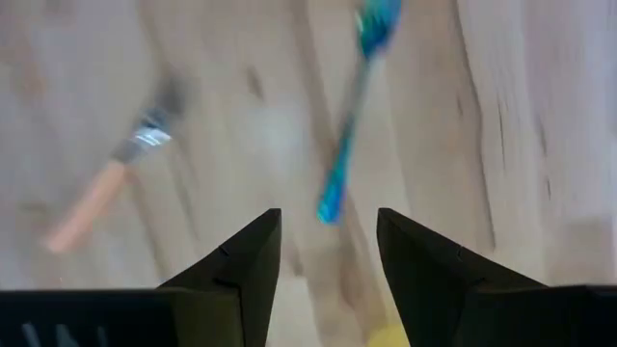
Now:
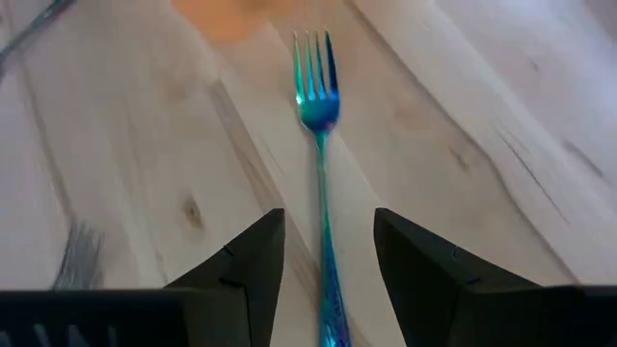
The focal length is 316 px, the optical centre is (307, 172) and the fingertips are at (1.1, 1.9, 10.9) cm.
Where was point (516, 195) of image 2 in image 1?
[483, 142]
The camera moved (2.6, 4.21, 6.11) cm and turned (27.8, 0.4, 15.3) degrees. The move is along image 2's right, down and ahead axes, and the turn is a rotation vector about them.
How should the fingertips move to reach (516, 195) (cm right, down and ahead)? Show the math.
Same point in image 1: (483, 142)
Lens distortion: small
Without the rotation = (483, 142) rotated by (-27.8, -0.4, -15.3) degrees = (493, 251)
Disparity in y = 251 - 195 = 56 px
Pixels from centre = 251 - 172 = 79 px
Depth = (focal length * move down - pixels from centre * move ahead) / disparity = (316 * 4.21 - 79 * 6.11) / 56 = (1330.36 - 482.69) / 56 = 847.67 / 56 = 15.1 cm
Right of the camera = (x - centre x) * depth / focal length = (516 - 307) * 15.1 / 316 = 10.0 cm
Down from the camera = (y - centre y) * depth / focal length = (195 - 172) * 15.1 / 316 = 1.1 cm
From the fingertips = (right, down, depth) - fingertips = (10.0, 1.1, 15.1) - (1.1, 1.9, 10.9) = (8.9, -0.8, 4.2) cm
Is that point where the fingertips would close? no
